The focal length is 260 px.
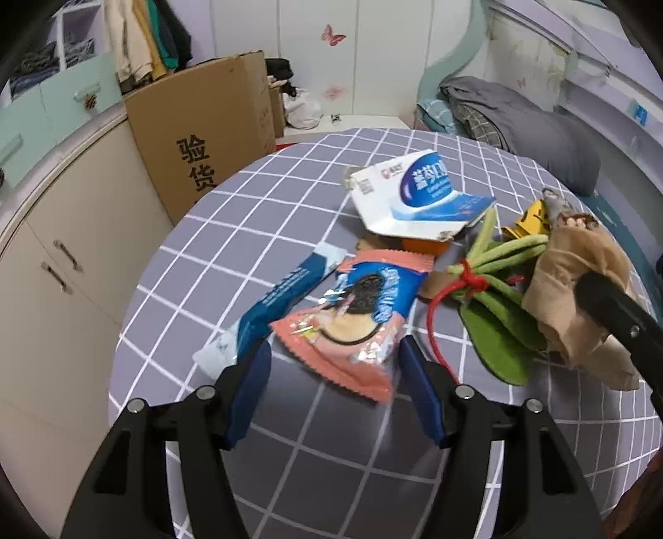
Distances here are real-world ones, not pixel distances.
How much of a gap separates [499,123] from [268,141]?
92.8 cm

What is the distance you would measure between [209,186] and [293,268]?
2.756 ft

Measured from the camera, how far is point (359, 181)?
0.507 feet

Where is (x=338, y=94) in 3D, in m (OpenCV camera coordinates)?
(0.030, -1.019, 1.163)

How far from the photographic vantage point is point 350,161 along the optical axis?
0.801 ft

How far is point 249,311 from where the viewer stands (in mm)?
130

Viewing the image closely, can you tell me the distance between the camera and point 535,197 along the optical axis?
0.224 metres

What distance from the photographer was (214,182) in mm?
798

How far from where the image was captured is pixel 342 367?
106mm

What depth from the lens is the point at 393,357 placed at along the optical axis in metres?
0.116

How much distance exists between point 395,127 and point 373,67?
1.279ft

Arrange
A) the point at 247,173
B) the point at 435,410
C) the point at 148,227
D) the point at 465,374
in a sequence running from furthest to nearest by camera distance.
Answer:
1. the point at 148,227
2. the point at 247,173
3. the point at 465,374
4. the point at 435,410

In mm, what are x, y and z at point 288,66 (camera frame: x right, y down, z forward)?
(-222, -1044, 935)

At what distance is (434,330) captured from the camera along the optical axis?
0.131 meters

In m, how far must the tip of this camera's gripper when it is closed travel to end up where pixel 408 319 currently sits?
0.044

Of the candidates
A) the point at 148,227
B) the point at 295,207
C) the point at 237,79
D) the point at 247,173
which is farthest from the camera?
the point at 148,227

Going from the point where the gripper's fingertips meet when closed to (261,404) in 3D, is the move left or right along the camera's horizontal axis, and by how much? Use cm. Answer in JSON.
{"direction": "left", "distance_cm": 3.4}

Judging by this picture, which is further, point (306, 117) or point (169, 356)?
point (306, 117)

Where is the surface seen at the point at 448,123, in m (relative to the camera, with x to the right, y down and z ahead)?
(0.585, -0.778, 1.029)

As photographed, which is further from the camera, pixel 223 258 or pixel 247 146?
pixel 247 146

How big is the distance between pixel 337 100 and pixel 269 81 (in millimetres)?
487

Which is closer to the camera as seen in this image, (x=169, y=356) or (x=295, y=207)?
(x=169, y=356)

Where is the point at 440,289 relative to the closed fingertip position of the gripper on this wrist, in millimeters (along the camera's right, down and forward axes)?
(59, -28, 0)

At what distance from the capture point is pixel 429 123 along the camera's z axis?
1.144 metres

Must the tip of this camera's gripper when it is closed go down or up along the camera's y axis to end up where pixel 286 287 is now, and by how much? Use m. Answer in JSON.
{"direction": "up", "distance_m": 0.029}

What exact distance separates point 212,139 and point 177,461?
0.847m

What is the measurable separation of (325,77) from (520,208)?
53.17 inches
